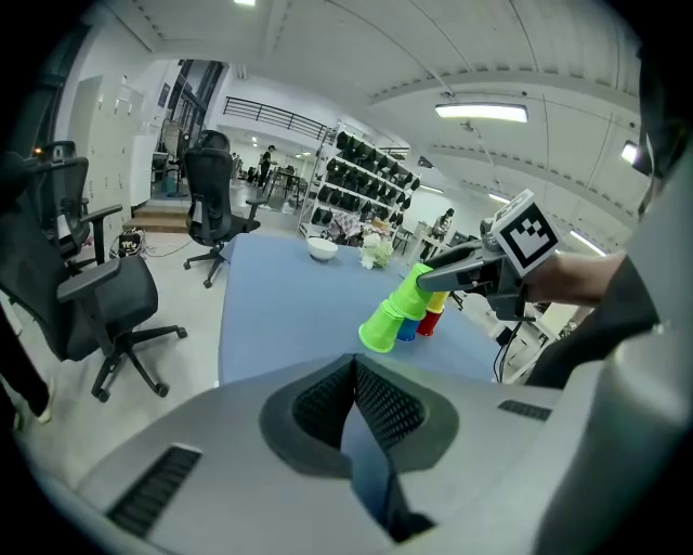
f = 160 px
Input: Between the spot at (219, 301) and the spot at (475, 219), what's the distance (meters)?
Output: about 5.95 m
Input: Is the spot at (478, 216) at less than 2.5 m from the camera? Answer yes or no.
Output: no
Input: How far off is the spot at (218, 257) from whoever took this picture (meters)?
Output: about 1.37 m
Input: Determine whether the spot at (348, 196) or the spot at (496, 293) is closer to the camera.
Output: the spot at (496, 293)
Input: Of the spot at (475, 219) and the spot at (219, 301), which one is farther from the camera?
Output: the spot at (475, 219)
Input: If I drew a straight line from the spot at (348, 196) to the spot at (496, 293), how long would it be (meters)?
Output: about 2.75 m
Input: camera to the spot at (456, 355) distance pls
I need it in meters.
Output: about 0.33 m
